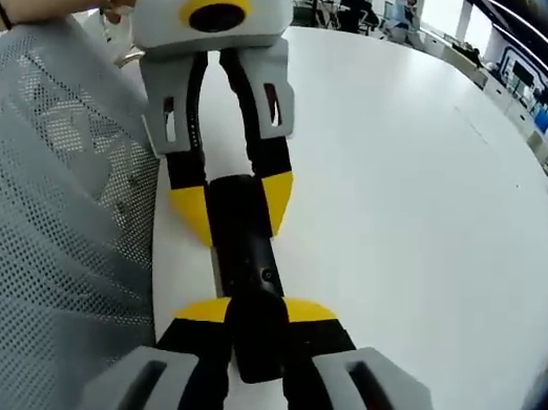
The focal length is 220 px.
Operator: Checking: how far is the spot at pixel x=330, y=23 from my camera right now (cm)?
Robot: 158 cm
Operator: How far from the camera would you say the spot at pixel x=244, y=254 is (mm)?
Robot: 139 mm
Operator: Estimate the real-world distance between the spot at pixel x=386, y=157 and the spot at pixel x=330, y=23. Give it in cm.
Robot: 225 cm
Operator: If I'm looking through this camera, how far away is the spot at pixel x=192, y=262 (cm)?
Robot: 15 cm
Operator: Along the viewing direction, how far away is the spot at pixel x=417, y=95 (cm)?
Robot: 32 cm
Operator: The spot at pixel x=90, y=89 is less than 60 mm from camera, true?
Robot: no
